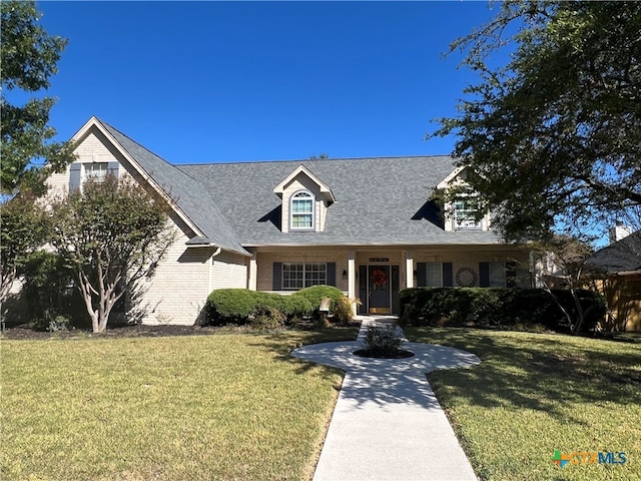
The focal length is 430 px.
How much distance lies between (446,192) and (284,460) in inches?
398

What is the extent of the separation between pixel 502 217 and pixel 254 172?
1506 cm

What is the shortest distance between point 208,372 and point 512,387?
5.04 metres

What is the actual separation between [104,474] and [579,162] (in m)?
9.94

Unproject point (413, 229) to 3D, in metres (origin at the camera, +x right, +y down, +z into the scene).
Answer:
(3.94, -0.45, 18.25)

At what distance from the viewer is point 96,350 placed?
9859 mm

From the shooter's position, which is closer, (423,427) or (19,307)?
(423,427)

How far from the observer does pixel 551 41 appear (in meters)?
6.98

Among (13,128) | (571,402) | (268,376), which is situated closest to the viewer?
(571,402)

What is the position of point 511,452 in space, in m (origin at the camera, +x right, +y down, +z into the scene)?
(1.84, 2.05, 4.15)

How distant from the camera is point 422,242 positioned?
57.2 feet

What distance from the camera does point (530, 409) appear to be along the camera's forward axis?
18.2 feet

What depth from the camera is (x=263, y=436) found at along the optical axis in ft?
14.9

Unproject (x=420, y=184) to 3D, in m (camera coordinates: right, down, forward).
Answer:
(4.84, -2.70, 20.84)

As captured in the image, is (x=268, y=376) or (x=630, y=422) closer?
(x=630, y=422)

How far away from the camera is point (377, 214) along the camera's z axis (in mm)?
19469

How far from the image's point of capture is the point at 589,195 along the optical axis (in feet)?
33.4

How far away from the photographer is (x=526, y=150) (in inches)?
354

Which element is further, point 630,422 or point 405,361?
point 405,361

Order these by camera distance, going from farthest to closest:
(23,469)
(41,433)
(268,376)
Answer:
(268,376)
(41,433)
(23,469)

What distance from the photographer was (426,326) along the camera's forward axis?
1585cm

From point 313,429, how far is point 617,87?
23.8 ft

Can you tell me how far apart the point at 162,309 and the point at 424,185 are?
12.9 metres
